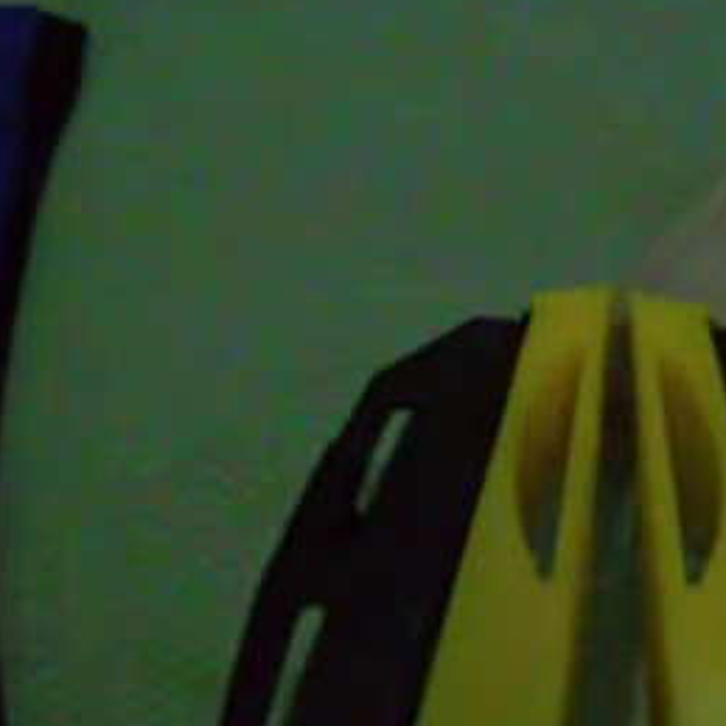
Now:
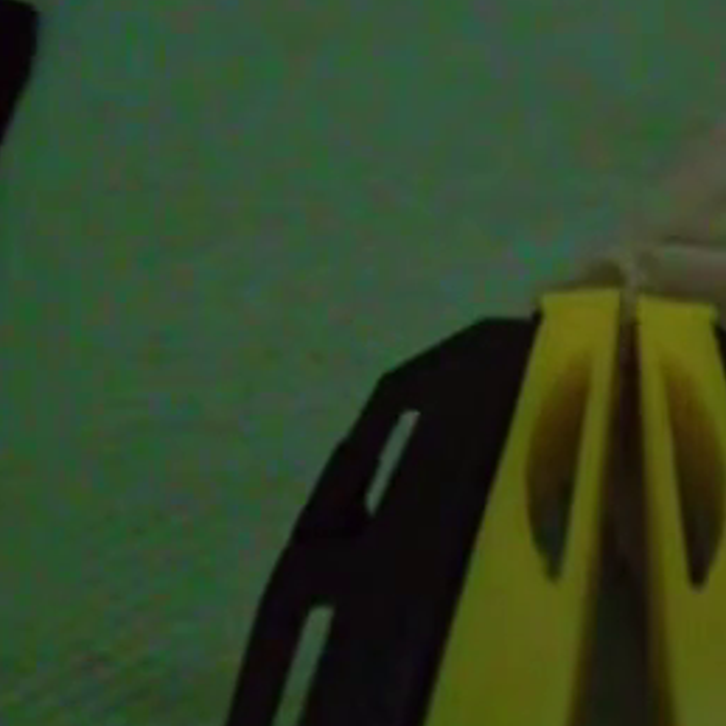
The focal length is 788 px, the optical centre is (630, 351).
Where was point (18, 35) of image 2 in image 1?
[69, 53]
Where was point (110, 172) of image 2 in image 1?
[158, 198]
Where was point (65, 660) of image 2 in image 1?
[118, 661]
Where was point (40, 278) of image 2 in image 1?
[89, 297]
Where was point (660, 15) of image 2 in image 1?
[670, 76]
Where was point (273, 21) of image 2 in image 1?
[313, 63]
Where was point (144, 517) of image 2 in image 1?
[200, 525]
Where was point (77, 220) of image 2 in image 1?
[125, 242]
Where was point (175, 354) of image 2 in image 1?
[229, 373]
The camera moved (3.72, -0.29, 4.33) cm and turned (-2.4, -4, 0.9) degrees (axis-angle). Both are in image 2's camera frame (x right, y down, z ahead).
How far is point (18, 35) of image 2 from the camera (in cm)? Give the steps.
Match in image 1: (69, 53)
Lens distortion: too large to triangulate
Estimated depth ≈ 35.8 cm
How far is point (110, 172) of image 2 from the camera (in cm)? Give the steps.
Match in image 1: (158, 198)
Lens distortion: too large to triangulate
Estimated depth ≈ 34.9 cm
